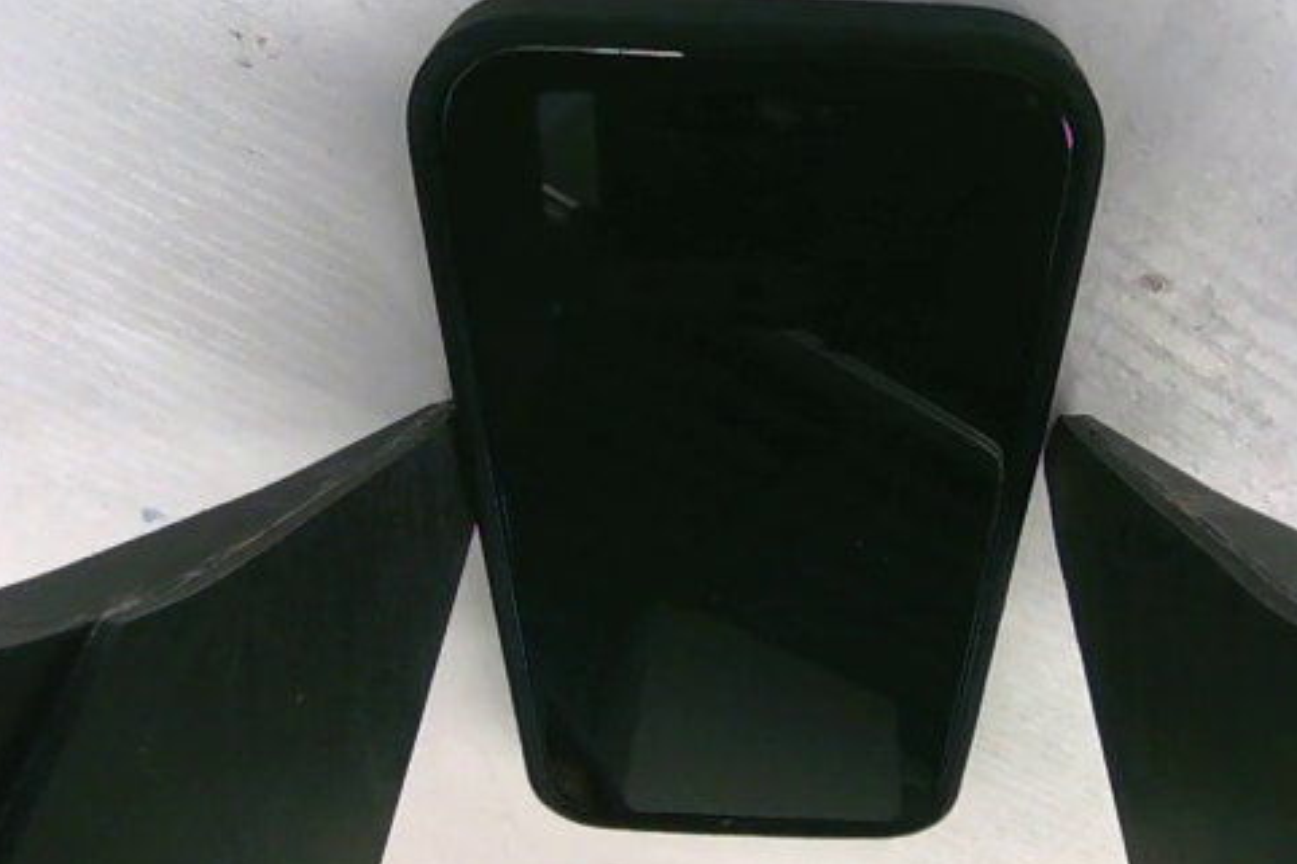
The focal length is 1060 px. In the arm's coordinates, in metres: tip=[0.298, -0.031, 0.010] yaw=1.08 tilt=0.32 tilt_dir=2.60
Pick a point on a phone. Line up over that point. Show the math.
Phone: pixel (757, 243)
Going straight down, the gripper lands at: (760, 432)
Offset right in the picture ≈ 0.000 m
Offset up in the picture ≈ 0.035 m
Picture right, in the arm's axes = (cos(yaw), sin(yaw)) = (cos(1.08), sin(1.08)) = (0.471, 0.882)
Picture up, in the arm's axes = (-sin(yaw), cos(yaw)) = (-0.882, 0.471)
Move = offset right × picture right + offset up × picture up = 0.000 × (0.471, 0.882) + 0.035 × (-0.882, 0.471) = (-0.031, 0.016) m
New position = tip + move = (0.298, -0.031) + (-0.031, 0.016) = (0.267, -0.015) m
Distance to move = √((-0.031)² + 0.016²) = 0.035 m
Lined up to begin with (within 0.02 m)? 0.035 ≥ 0.02, so no
